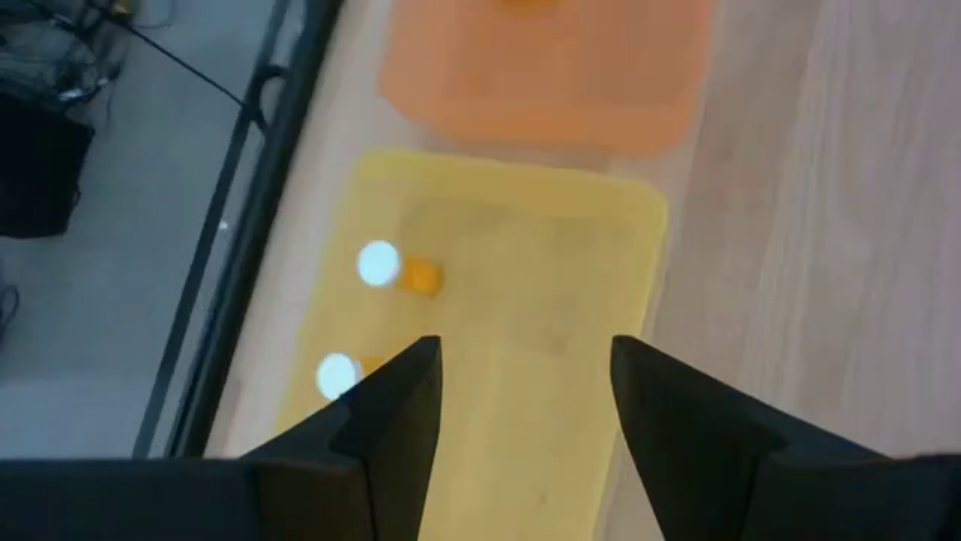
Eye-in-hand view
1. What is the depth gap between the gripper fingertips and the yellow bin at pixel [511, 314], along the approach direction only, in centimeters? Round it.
The yellow bin at pixel [511, 314] is 18 cm ahead.
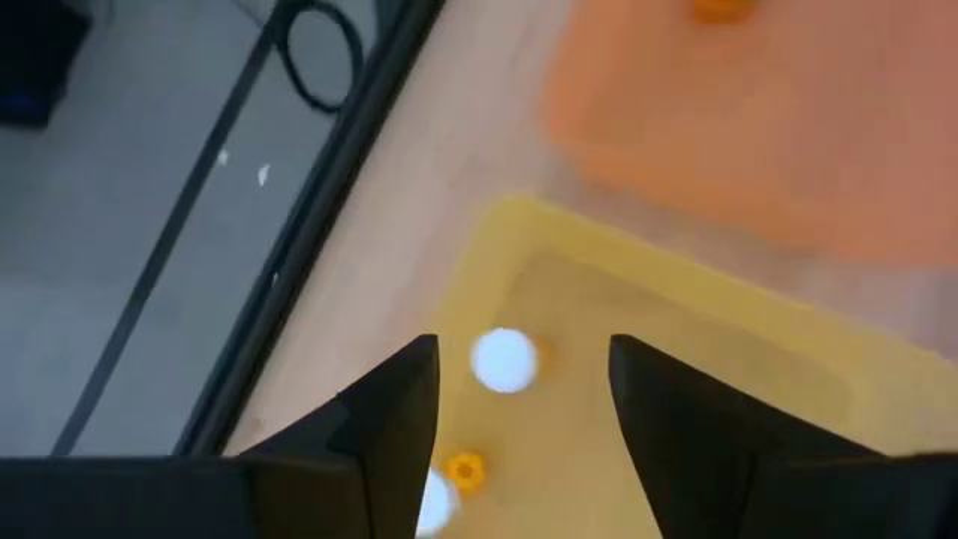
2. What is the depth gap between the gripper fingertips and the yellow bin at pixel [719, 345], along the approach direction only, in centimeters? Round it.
The yellow bin at pixel [719, 345] is 11 cm ahead.
